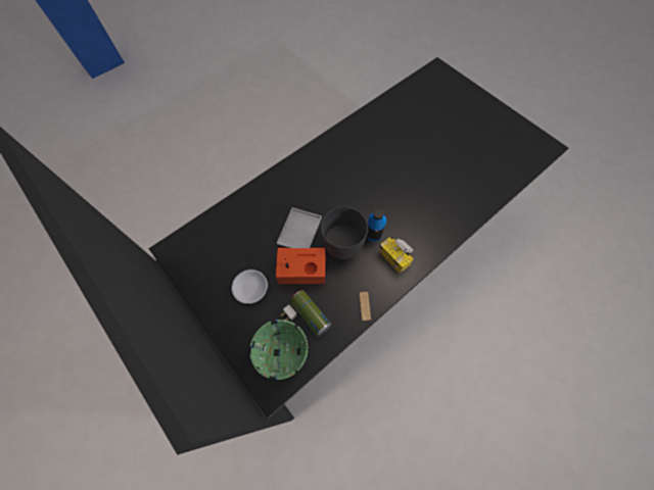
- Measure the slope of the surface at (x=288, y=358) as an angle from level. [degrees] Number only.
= 0
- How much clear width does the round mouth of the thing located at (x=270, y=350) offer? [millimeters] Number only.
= 147
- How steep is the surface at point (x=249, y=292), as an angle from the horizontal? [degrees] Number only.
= 3
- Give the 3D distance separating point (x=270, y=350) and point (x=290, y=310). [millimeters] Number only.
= 125
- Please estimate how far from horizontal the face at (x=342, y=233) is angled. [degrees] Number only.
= 0
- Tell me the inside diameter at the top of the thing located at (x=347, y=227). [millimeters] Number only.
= 136
